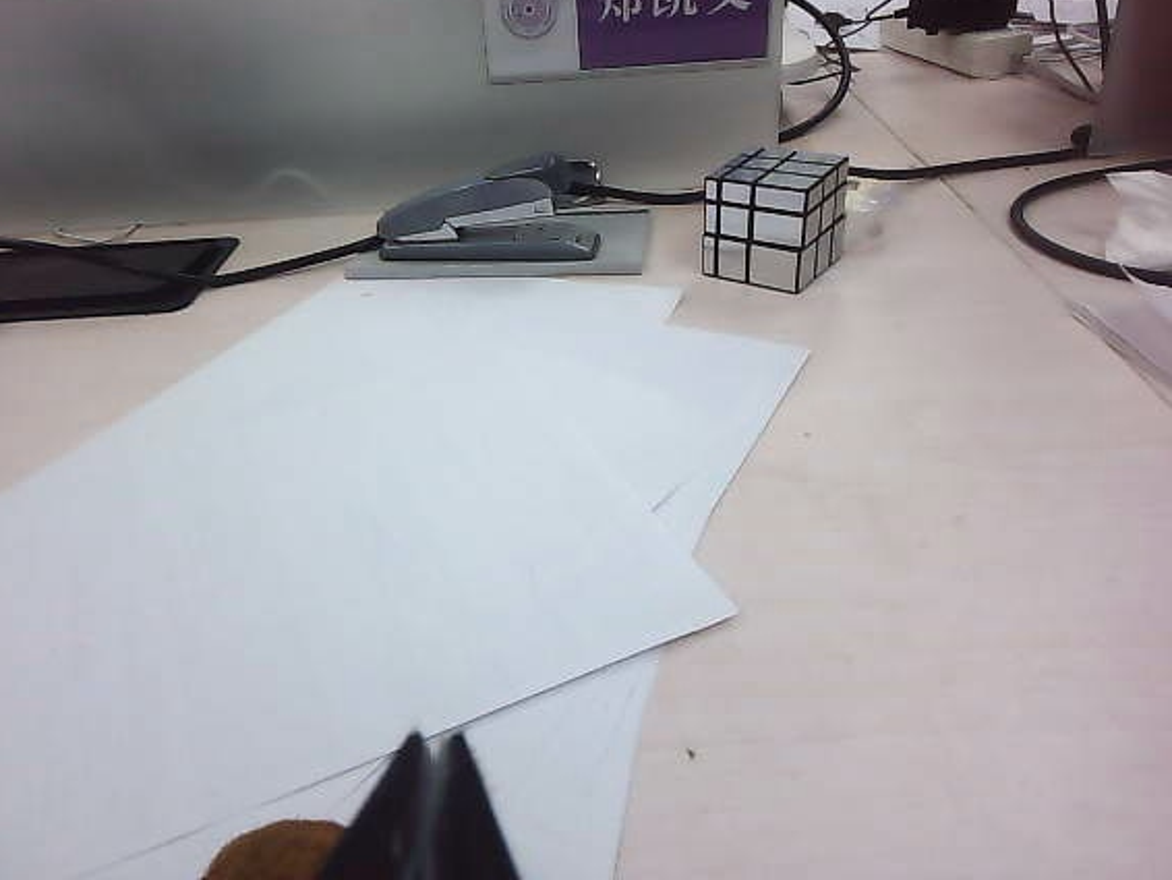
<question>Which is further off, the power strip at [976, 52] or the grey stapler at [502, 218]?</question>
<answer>The power strip.</answer>
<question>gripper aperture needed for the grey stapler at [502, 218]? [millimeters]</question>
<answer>48 mm.</answer>
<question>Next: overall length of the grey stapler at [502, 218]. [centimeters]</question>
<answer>10.8 cm.</answer>
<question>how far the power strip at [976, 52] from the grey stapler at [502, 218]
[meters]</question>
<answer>0.512 m.</answer>
